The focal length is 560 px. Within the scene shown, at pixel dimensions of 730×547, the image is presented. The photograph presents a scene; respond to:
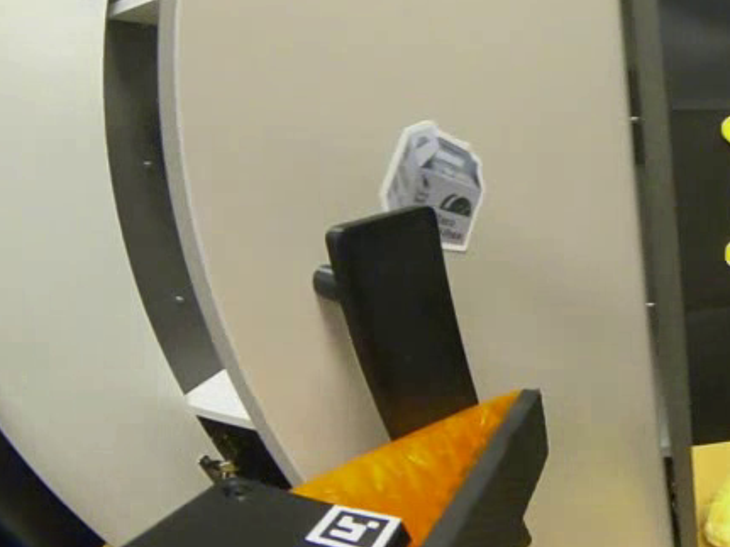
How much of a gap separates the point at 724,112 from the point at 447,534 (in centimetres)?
92.1

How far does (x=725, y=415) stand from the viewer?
2.970 ft

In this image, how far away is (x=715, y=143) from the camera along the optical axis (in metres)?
0.740

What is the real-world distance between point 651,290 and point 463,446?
0.782 ft

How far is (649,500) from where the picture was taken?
1.201ft

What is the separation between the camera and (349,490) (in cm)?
11.1

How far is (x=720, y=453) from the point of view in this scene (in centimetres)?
73.6

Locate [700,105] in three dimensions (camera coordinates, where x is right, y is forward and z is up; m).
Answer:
(0.544, 0.728, 0.312)

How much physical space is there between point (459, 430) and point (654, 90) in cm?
24.6

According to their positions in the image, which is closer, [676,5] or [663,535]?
[663,535]

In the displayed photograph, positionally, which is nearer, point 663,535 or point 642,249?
point 642,249

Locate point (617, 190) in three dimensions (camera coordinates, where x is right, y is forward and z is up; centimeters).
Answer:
(14.2, 27.9, 5.2)

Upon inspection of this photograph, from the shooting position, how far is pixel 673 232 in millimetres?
285

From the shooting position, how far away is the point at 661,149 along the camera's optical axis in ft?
0.878

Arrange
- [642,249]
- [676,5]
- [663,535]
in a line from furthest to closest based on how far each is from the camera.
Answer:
[676,5]
[663,535]
[642,249]

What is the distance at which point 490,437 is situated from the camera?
0.128 metres

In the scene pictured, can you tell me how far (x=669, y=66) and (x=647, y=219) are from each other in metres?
0.647

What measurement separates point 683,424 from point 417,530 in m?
0.329

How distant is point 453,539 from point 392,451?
38 mm

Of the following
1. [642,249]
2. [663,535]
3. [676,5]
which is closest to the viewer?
[642,249]

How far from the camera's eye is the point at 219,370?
667 mm

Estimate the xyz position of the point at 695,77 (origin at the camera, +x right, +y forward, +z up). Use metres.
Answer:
(0.530, 0.714, 0.367)
